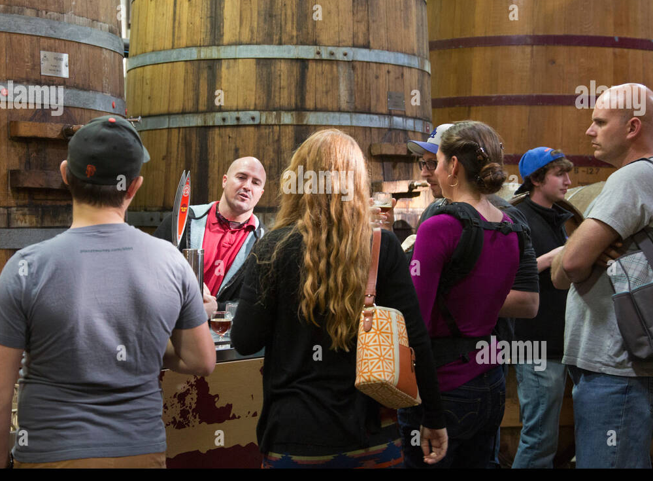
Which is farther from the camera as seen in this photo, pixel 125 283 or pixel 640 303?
pixel 640 303

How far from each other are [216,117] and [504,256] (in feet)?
7.50

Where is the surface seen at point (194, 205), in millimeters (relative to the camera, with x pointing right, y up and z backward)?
(-629, 165, -4077)

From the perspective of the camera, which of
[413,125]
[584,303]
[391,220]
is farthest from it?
[413,125]

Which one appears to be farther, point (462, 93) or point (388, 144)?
point (462, 93)

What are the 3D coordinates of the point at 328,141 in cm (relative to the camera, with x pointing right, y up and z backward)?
(1, 25, -219)

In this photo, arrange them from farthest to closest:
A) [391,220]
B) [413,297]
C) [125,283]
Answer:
1. [391,220]
2. [413,297]
3. [125,283]

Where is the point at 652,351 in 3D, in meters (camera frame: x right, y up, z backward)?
(0.91, -0.31, -2.42)

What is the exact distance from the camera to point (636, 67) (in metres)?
5.70

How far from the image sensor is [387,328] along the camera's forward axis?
213 centimetres

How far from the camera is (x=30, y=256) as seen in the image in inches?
73.5

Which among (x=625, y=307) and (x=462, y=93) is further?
(x=462, y=93)

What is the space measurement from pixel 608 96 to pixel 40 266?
1.80 m

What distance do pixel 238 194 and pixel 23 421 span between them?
203 cm

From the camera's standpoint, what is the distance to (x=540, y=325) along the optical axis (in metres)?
3.89

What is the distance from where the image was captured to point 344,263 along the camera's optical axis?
83.0 inches

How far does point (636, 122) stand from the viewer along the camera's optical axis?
2.60m

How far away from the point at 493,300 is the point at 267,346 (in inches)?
30.2

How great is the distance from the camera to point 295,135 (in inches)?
174

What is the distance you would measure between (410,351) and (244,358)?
1.04m

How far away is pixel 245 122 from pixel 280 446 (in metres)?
2.59

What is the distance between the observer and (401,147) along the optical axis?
4588 mm

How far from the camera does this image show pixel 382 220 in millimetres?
2874
